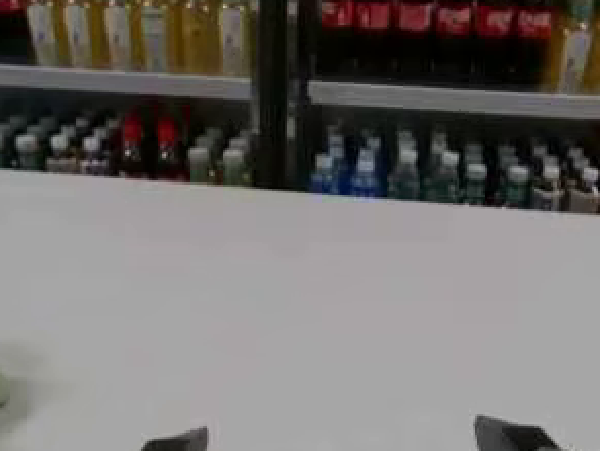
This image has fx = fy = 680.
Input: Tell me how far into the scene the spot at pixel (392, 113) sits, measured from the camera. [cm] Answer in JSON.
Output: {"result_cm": 155.0}
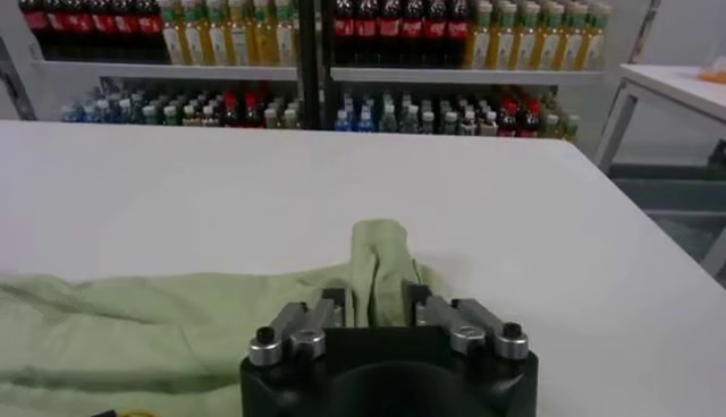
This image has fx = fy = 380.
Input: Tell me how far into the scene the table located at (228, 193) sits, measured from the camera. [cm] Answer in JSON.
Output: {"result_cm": 44.8}
